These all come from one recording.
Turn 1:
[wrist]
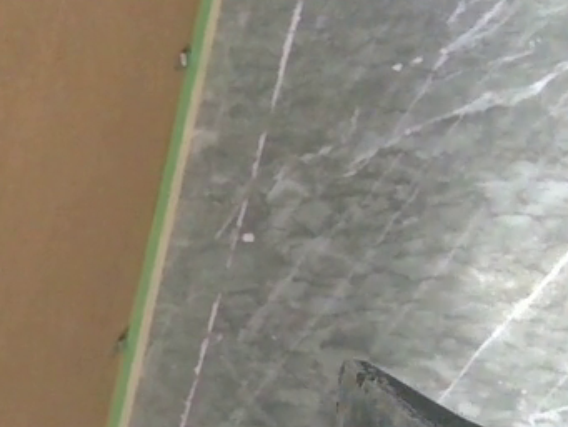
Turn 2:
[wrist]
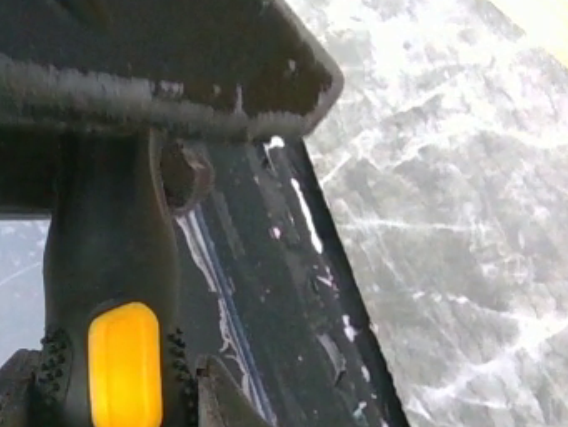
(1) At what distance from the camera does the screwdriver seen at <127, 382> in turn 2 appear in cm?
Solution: 10.9 cm
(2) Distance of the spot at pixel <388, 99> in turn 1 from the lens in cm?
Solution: 40.0 cm
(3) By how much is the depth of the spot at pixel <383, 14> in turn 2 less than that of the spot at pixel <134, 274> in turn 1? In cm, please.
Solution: 14.8 cm
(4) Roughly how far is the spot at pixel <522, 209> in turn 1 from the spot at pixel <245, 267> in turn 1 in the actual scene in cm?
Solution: 15.0 cm
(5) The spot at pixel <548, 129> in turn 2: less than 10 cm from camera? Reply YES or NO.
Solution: NO
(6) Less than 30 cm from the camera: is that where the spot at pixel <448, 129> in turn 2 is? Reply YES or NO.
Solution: YES
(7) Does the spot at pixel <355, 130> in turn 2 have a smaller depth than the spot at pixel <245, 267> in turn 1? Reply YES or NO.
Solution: YES
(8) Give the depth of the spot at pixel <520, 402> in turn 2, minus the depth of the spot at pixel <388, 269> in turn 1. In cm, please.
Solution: -13.7 cm
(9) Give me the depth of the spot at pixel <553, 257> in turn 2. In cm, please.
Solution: 23.4 cm
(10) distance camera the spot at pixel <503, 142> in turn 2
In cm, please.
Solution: 24.0 cm
